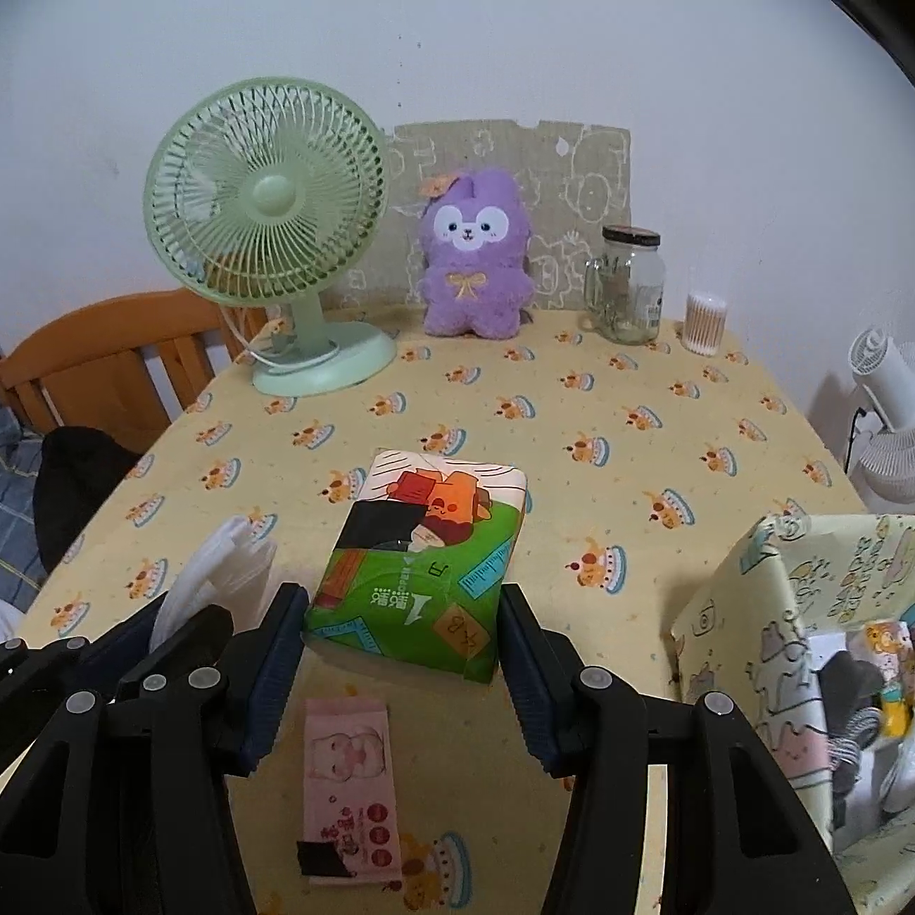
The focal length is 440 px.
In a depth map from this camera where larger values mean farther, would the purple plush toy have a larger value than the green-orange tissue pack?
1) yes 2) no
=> 1)
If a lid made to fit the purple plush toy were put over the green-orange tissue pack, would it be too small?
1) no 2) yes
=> 1)
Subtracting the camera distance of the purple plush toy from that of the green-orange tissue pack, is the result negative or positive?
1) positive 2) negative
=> 2)
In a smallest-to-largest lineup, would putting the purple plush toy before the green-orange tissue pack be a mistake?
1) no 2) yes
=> 2)
